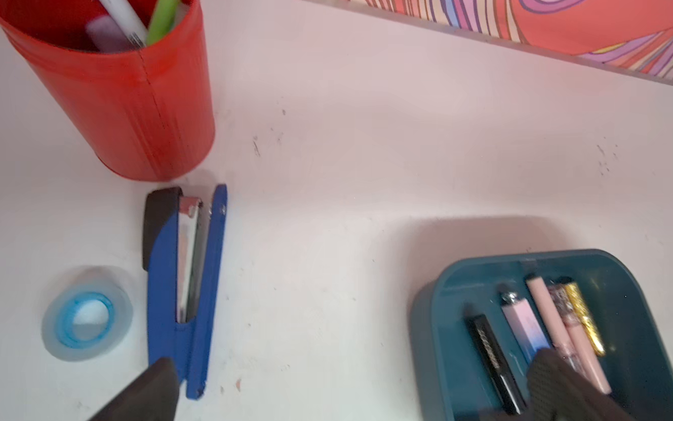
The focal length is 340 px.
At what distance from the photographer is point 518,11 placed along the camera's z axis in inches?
19.75

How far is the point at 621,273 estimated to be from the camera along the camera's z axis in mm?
345

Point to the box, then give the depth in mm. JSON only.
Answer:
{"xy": [427, 317], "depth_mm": 280}

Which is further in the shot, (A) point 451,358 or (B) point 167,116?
(A) point 451,358

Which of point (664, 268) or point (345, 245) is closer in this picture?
point (345, 245)

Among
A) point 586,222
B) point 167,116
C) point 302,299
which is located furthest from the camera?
point 586,222

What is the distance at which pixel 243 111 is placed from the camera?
35.1 cm

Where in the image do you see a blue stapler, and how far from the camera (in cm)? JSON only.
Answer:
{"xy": [181, 296], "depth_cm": 26.3}

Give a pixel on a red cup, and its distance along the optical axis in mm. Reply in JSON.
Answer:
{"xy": [105, 58], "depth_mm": 170}

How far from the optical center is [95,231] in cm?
28.1

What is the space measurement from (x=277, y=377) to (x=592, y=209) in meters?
0.443

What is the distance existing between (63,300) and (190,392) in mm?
110

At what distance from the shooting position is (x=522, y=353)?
0.357 m

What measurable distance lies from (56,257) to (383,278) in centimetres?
27.4

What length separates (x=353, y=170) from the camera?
1.202ft

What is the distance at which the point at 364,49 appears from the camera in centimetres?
42.4

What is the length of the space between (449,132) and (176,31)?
0.331 meters

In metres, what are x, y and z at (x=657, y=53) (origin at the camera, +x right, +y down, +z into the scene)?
(0.585, -0.269, 0.593)

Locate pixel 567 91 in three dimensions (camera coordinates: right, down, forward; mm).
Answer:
(364, -175, 518)

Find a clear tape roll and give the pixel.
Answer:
(87,313)

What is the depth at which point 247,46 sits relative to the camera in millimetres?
376
